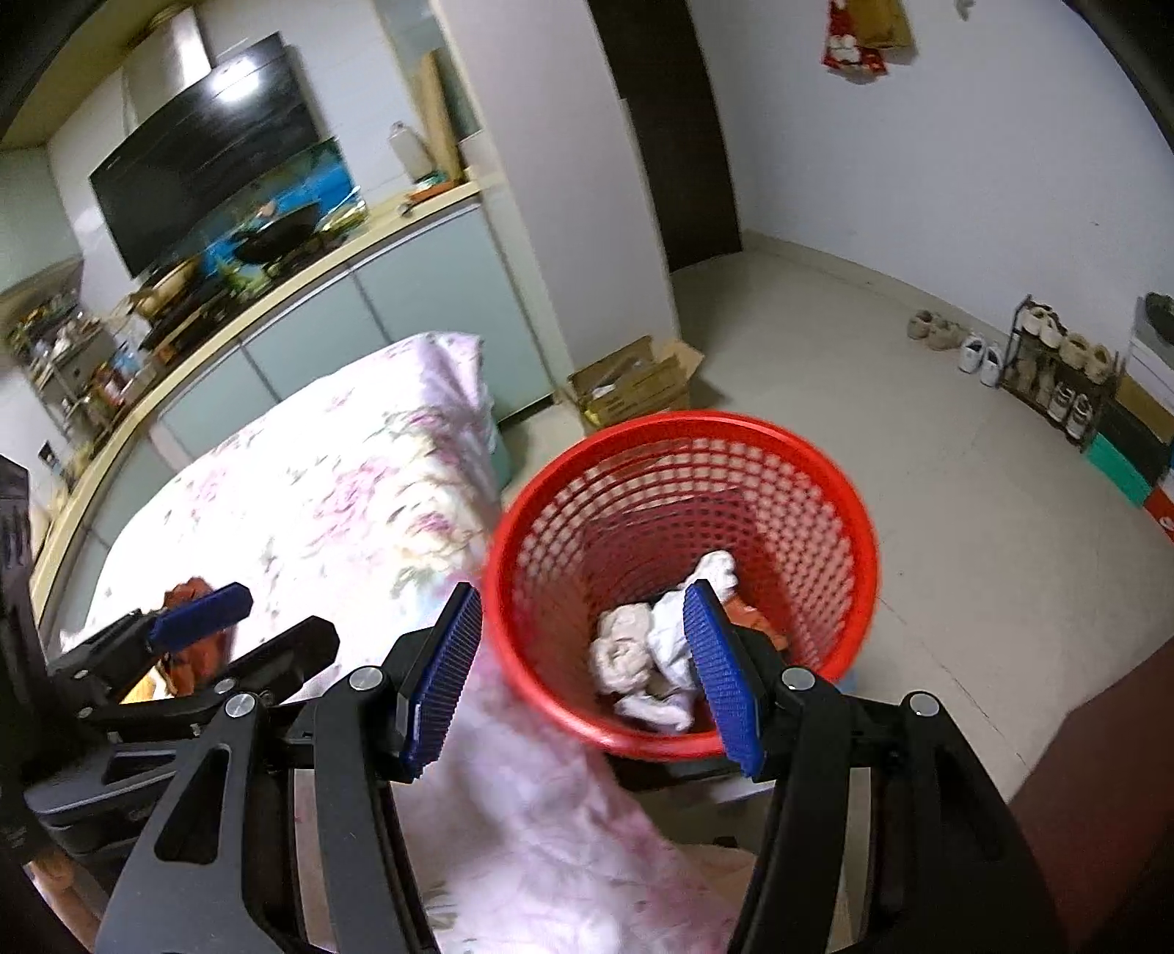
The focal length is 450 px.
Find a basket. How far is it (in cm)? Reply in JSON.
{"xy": [617, 518], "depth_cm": 32.2}
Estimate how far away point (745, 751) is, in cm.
6.7
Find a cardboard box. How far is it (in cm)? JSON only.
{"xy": [642, 379], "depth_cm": 103.9}
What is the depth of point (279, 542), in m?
0.292
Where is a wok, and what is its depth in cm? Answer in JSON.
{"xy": [258, 246], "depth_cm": 88.7}
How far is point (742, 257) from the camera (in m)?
1.987
